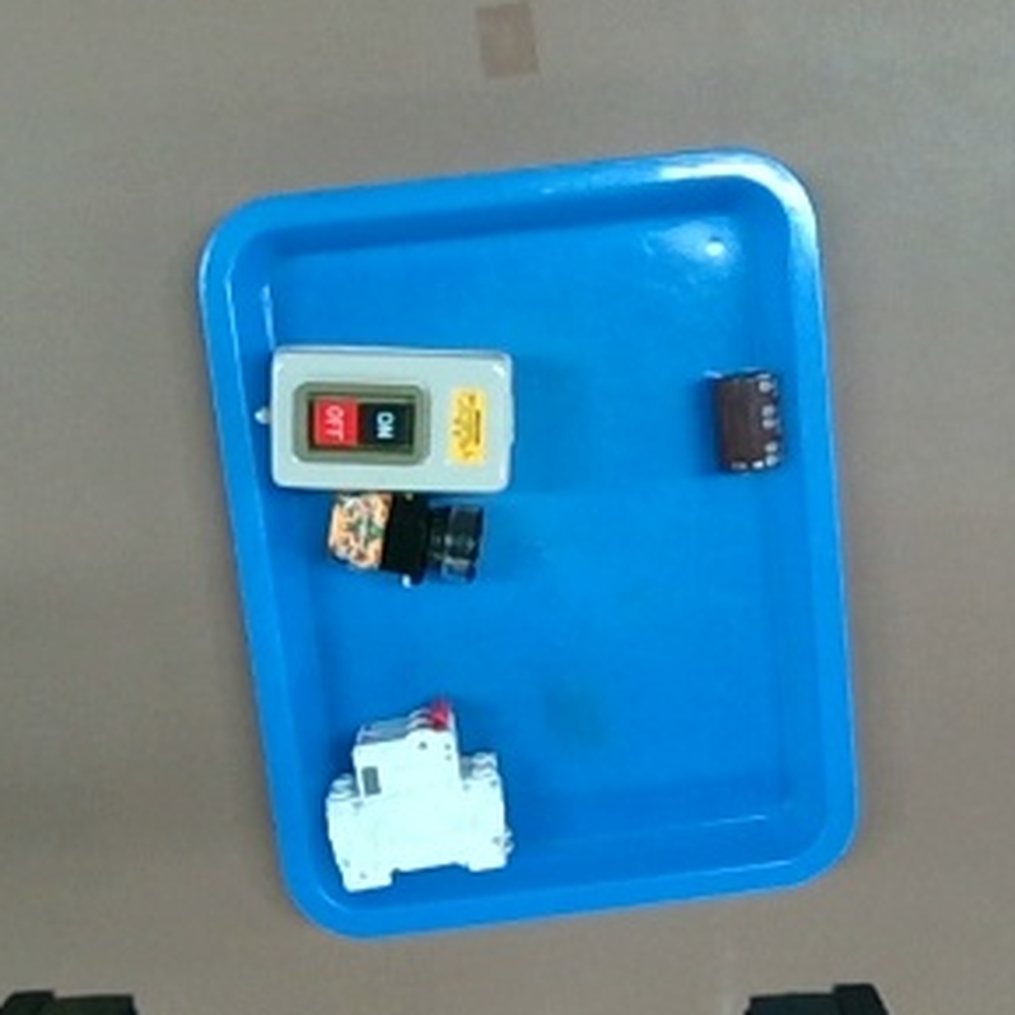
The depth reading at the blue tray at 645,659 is 25.1 in.
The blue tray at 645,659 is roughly 10.3 in across.
